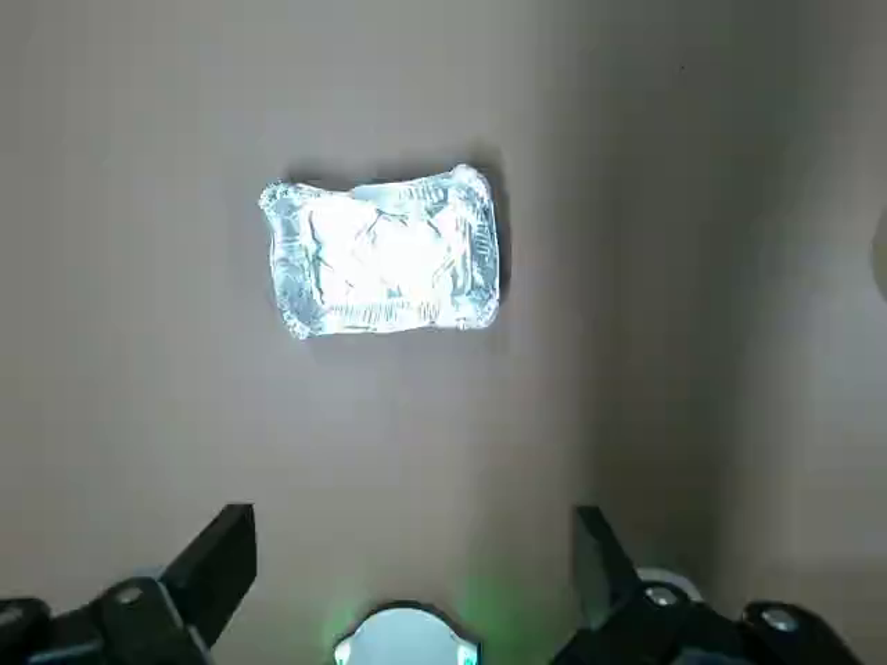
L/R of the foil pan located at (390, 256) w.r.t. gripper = Left
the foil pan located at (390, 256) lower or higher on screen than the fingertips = Higher
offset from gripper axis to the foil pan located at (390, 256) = 6 cm to the left / 8 cm up
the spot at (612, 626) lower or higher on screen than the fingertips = Lower
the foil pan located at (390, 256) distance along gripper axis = 41 cm
